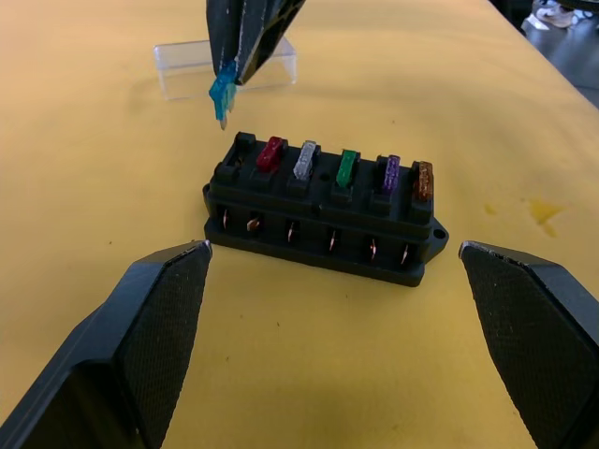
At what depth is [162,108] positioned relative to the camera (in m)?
0.239

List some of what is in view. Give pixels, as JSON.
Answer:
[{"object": "clear cover", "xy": [189, 58]}]

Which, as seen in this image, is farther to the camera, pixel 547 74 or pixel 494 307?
pixel 547 74

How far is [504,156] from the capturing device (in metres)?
0.219

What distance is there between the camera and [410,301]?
151 mm

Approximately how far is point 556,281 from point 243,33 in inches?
4.42

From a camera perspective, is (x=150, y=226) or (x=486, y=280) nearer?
(x=486, y=280)

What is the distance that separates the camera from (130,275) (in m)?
0.073

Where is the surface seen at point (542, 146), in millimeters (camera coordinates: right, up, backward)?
(155, 46, -228)

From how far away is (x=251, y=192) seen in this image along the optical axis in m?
0.147

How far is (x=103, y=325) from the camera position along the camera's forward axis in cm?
6.1

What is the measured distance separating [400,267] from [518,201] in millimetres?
92

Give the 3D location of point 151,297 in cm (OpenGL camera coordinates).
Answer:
(-2.7, -1.4, -6.7)

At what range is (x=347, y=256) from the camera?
0.151 metres

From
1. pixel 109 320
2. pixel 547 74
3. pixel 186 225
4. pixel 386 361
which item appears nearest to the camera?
pixel 109 320

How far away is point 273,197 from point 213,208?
0.027 m

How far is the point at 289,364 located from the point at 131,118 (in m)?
0.186

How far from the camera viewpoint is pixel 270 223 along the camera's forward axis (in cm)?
15.3
